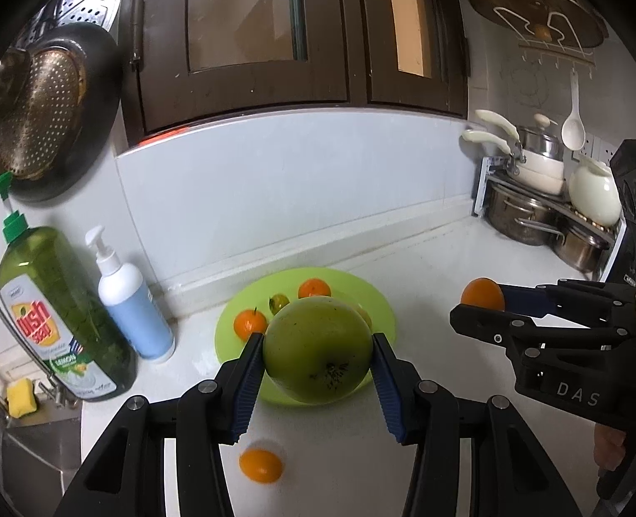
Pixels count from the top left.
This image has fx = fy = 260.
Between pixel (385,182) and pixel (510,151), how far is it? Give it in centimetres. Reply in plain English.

Around 35.5 centimeters, point to point.

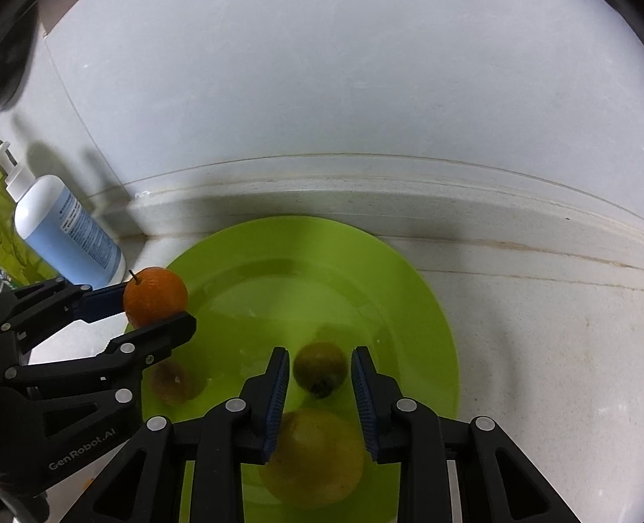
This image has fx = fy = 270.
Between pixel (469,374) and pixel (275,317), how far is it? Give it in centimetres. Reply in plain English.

Around 13.0 centimeters, point to point.

